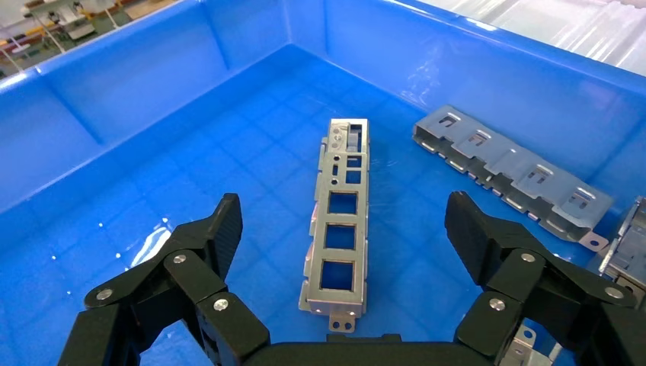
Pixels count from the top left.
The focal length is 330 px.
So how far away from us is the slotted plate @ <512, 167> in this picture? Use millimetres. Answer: about 193 millimetres
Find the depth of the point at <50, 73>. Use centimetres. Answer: about 20.8 centimetres
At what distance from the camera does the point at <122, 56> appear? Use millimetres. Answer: about 229 millimetres
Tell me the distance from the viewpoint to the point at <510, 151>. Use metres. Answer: about 0.201 metres
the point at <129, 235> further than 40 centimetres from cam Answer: no
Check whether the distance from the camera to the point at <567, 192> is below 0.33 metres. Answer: yes
